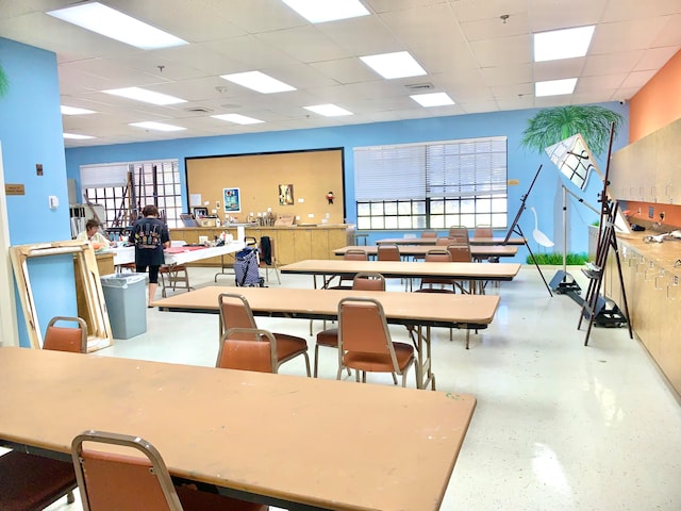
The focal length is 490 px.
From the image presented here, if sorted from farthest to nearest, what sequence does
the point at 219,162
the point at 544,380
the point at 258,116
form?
1. the point at 219,162
2. the point at 258,116
3. the point at 544,380

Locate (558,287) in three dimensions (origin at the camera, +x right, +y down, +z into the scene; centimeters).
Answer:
(322, 48, 732)

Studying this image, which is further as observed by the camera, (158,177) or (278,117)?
(158,177)

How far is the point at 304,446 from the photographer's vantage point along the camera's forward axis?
4.81ft

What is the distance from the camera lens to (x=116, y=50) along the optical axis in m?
5.24

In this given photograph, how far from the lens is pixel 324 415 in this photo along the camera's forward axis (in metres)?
1.68

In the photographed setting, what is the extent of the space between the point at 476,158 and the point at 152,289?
269 inches

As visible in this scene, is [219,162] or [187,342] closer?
[187,342]

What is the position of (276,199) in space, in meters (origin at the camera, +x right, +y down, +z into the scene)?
(-1.55, -1.34, 11.91)

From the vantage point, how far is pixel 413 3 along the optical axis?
14.0 ft

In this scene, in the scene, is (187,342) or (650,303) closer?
(650,303)

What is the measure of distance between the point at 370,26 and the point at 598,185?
6954 mm

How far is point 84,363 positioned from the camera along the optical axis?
7.65ft

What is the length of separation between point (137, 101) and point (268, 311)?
5775 millimetres

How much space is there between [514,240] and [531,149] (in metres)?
2.44

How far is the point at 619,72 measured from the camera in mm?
6992

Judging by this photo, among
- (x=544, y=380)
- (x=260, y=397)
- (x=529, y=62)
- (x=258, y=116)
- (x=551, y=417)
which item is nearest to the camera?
(x=260, y=397)

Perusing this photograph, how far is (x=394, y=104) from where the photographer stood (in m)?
8.84

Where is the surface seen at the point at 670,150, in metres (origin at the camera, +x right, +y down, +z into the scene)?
(3.40, -1.08, 5.10)

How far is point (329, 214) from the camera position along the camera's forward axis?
37.9 feet

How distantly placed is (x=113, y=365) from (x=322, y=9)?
3.53 m

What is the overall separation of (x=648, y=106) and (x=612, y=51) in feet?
7.81

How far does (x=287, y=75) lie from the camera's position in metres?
6.55
